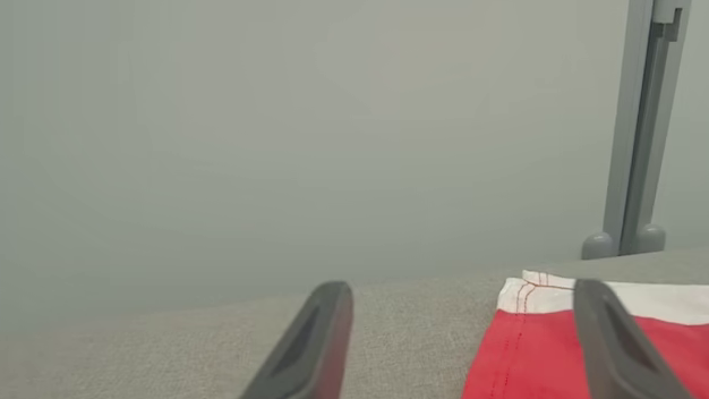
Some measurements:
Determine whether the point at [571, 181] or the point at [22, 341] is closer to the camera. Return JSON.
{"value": "point at [22, 341]"}
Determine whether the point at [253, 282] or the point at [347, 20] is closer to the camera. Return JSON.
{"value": "point at [347, 20]"}
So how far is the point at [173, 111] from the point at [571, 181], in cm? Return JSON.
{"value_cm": 43.9}
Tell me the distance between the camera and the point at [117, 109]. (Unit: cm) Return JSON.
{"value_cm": 58.9}
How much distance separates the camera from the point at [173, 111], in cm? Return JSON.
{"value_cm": 59.2}
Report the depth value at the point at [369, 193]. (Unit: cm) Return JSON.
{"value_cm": 63.3}
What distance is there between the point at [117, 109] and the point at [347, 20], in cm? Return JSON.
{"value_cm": 23.4}
